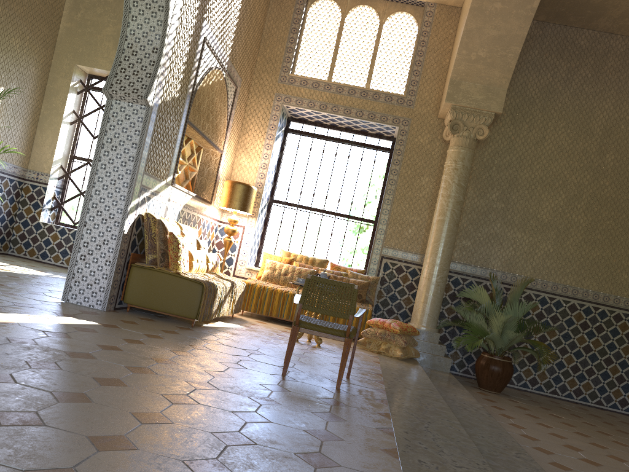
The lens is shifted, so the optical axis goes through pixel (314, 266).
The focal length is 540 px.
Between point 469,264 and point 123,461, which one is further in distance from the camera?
point 469,264

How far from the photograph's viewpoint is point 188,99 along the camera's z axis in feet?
31.0

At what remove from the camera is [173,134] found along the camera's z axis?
9146 mm

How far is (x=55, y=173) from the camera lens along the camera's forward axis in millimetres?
13649

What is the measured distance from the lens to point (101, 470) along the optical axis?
283 centimetres

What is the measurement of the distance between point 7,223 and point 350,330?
1046 cm

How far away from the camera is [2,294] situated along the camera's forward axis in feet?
24.7

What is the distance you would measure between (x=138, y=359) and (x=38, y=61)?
1071 centimetres

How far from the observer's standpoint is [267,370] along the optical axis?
637 cm

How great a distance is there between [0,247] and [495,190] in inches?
466

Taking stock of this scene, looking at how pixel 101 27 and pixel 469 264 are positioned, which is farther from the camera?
pixel 101 27

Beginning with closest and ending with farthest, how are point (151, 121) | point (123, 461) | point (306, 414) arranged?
1. point (123, 461)
2. point (306, 414)
3. point (151, 121)

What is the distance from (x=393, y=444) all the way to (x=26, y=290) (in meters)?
6.53

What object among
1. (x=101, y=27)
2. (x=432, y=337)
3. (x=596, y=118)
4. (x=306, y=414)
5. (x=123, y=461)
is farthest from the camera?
(x=101, y=27)

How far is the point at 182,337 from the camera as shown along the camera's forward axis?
7.29 metres

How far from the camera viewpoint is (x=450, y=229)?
11.6m

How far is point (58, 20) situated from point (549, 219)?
1273 centimetres

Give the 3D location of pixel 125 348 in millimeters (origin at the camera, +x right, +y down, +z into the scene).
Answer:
(-2039, 882, 5871)

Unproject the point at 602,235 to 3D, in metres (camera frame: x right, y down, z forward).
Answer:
(6.47, -0.70, 12.23)

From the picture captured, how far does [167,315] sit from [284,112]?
6.48m

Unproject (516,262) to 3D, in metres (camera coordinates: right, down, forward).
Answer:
(4.61, -0.08, 12.38)

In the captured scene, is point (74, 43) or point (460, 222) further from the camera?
point (74, 43)

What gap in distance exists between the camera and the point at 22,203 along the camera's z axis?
13.5m
